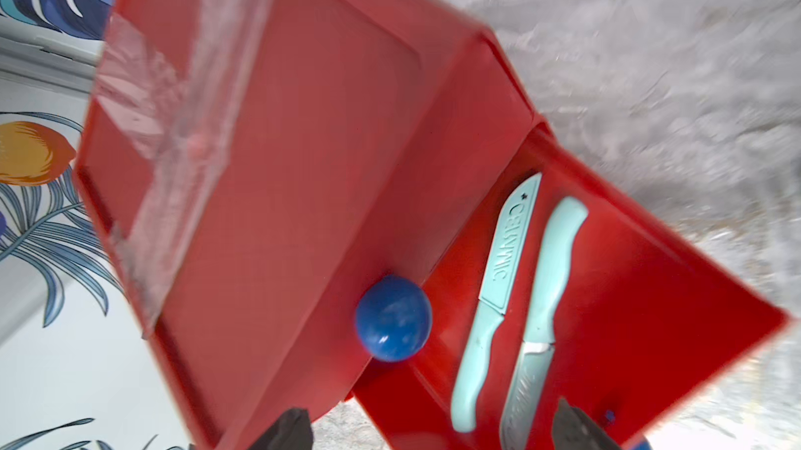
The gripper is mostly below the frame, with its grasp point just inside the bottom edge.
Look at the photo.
Operator: Which way in the onboard image, up or down, gets the tool pointing at the teal knife near x=518, y=205?
Robot: up
Operator: Which way is the teal knife near x=518, y=205 from the fingertips, left or right, and how far?
Robot: right 5.4 cm
Operator: Compute the distance along the gripper's forward axis from the finger tips to the teal knife near x=518, y=205.
Robot: 13.9 cm
